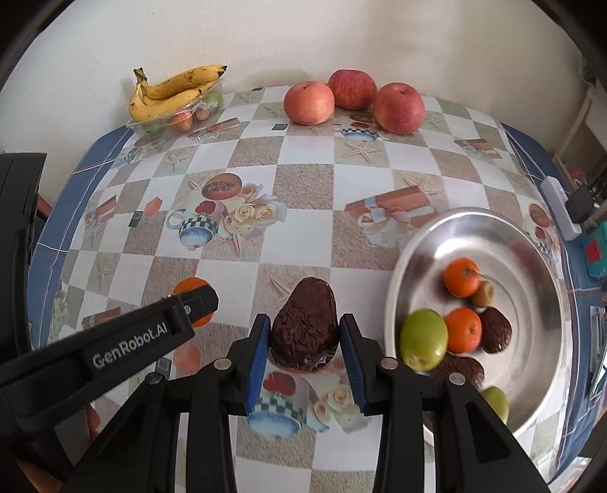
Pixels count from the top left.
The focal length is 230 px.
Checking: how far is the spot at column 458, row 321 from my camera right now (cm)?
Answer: 15.0 cm
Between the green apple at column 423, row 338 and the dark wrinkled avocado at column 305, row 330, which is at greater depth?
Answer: the green apple
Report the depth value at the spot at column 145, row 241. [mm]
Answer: 241 mm
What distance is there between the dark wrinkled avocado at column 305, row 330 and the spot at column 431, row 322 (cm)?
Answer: 10.1 cm
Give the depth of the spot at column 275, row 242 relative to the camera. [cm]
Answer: 22.4 cm
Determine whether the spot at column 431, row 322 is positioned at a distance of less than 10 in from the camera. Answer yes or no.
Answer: yes
